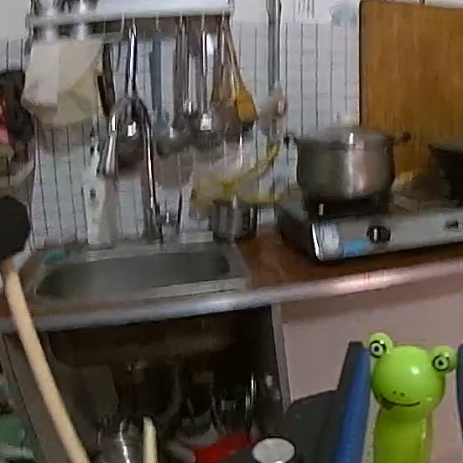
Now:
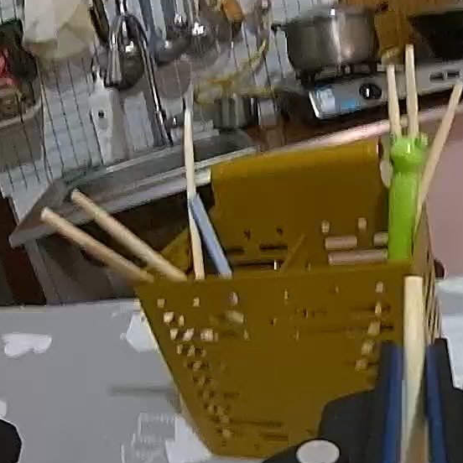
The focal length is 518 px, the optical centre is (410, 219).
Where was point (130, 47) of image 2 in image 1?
[132, 130]
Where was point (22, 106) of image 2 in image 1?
[12, 166]
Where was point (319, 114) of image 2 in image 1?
[319, 253]
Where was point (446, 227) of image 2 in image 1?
hidden
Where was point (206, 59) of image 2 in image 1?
[211, 155]
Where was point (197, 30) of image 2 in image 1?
[205, 124]
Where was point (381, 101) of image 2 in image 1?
[388, 246]
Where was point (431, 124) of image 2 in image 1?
[439, 280]
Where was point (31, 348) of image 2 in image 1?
out of view
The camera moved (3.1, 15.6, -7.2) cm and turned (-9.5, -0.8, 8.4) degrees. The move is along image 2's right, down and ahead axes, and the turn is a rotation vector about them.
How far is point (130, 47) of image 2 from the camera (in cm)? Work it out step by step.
Same point in image 1: (132, 130)
Lens distortion: too large to triangulate
Estimated depth ~ 121.2 cm
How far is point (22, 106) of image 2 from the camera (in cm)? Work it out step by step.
Same point in image 1: (12, 166)
Lens distortion: too large to triangulate
Estimated depth ~ 109.0 cm
